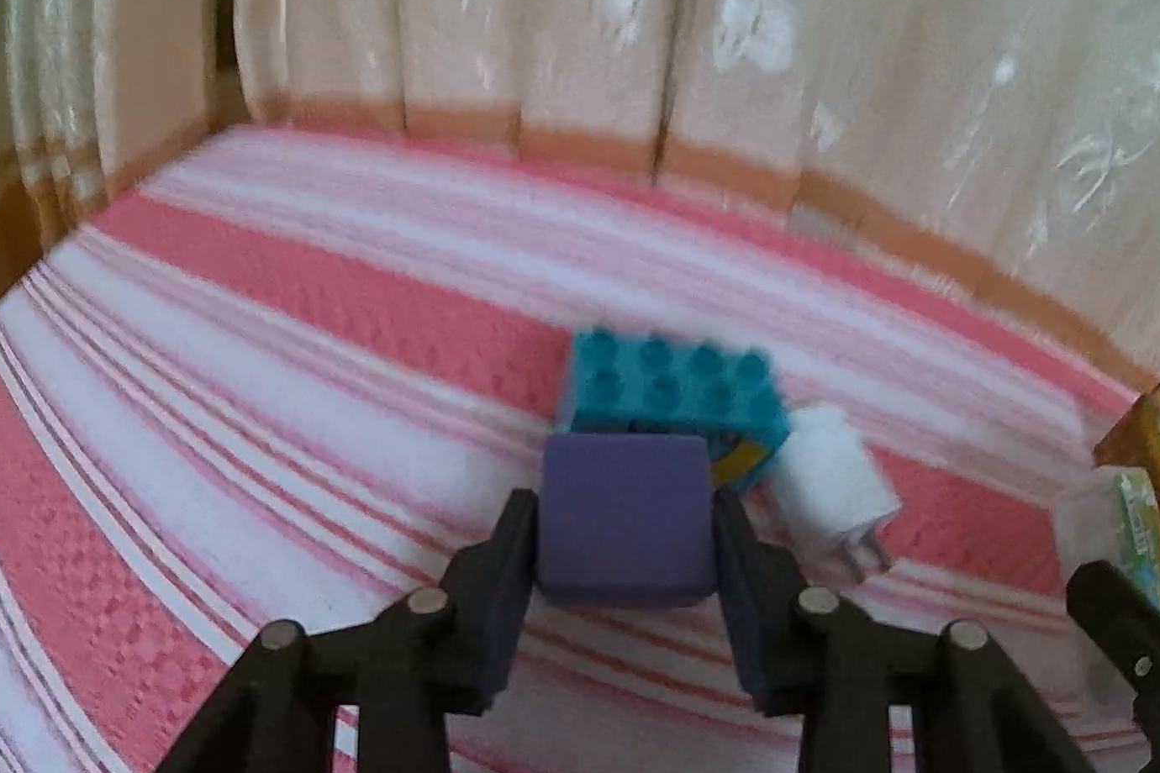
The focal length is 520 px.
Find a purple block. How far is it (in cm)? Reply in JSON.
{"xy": [626, 503], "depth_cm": 11.0}
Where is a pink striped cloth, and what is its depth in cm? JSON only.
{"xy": [276, 386], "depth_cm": 16.6}
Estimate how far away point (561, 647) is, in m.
0.125
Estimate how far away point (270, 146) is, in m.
0.312
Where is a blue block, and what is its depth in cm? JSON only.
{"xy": [626, 386], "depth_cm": 14.0}
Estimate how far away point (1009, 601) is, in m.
0.150
